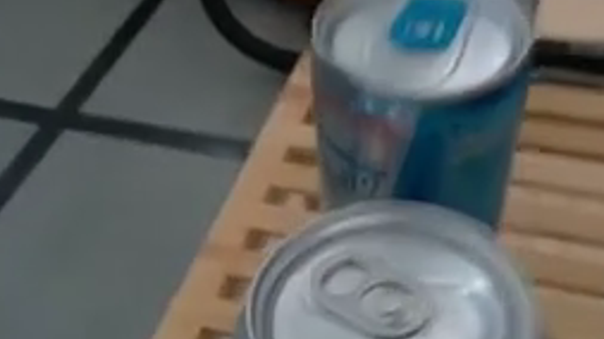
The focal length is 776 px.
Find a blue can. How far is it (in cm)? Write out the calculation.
Position in the image: (423, 87)
Edges: (313, 82), (523, 106)
Span in pixels = √((523 - 313)² + (106 - 82)²) = 211 px
True span ≈ 4.9 cm
Depth = focal length × true span / span in pixels = 776 × 4.9 / 211 = 18.0 cm
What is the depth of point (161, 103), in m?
2.080
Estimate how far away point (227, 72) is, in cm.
215.4
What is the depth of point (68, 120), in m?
2.056
